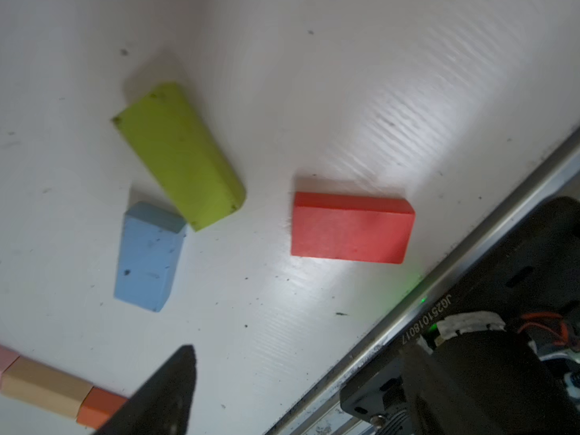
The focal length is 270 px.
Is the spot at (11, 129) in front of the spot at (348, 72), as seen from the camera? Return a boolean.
False

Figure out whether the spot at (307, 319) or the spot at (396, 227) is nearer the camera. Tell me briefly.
Closer: the spot at (396, 227)

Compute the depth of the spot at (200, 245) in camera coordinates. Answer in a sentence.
It's roughly 16.6 cm from the lens.

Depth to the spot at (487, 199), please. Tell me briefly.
Depth: 14.0 cm.

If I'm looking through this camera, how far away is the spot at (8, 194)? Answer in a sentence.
That's 15.8 cm.

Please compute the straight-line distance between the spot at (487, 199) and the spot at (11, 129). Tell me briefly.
Straight line: 25.4 cm.

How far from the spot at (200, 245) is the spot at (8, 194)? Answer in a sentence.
They're about 11.2 cm apart.

